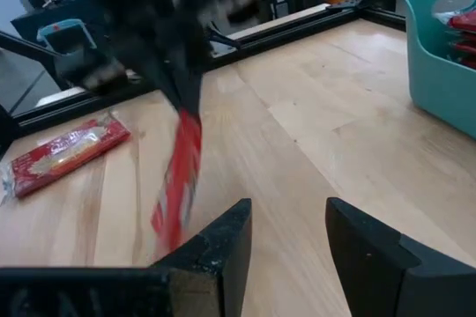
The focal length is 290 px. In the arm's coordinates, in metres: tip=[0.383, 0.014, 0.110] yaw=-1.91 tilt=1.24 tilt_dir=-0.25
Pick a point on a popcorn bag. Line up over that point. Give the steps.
Popcorn bag: at (56, 158)
Going straight down, the gripper lands: below the image
Offset right in the image ≈ -0.330 m
Offset up in the image ≈ 0.235 m
Image right, in the arm's axes = (cos(yaw), sin(yaw)) = (cos(-1.91), sin(-1.91)) = (-0.333, -0.943)
Image up, in the arm's axes = (-sin(yaw), cos(yaw)) = (0.943, -0.333)
Move = offset right × image right + offset up × image up = -0.330 × (-0.333, -0.943) + 0.235 × (0.943, -0.333) = (0.331, 0.233) m
New position = tip + move = (0.383, 0.014) + (0.331, 0.233) = (0.714, 0.247) m
Length of the move = √(0.331² + 0.233²) = 0.405 m
Lined up to begin with (within 0.02 m)? 0.405 ≥ 0.02, so no
